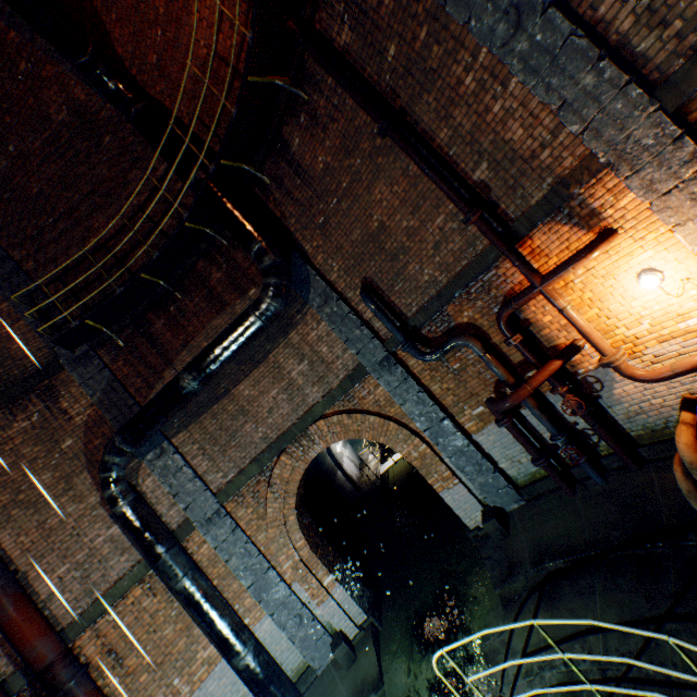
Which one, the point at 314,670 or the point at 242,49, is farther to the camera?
the point at 314,670

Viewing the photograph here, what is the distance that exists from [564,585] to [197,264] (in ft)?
33.0

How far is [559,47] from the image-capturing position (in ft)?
12.3

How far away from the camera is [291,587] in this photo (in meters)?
8.20

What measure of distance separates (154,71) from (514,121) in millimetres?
7683

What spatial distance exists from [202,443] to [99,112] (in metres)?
8.14

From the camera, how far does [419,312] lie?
7094 millimetres

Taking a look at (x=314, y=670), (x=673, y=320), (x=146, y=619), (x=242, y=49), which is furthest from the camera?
(x=314, y=670)

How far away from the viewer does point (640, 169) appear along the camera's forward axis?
12.8ft

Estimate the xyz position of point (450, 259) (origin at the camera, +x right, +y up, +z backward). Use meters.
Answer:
(1.88, 1.63, -6.42)

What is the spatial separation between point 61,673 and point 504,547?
8.33 m

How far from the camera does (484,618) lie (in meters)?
6.42

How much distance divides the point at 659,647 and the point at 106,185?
13.2 metres

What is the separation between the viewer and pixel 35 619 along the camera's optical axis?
618cm

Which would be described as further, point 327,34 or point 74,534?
point 74,534

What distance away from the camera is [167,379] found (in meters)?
8.80

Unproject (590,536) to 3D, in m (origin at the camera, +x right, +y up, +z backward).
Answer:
(4.12, -3.19, -5.93)

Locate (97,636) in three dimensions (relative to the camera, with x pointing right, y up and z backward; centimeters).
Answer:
(-495, -569, -688)

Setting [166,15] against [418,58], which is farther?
[166,15]

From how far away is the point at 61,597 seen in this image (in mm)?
6910

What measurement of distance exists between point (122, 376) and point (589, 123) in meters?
10.2

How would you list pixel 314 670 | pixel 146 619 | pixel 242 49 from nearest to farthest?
1. pixel 242 49
2. pixel 146 619
3. pixel 314 670

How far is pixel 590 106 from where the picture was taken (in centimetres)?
387
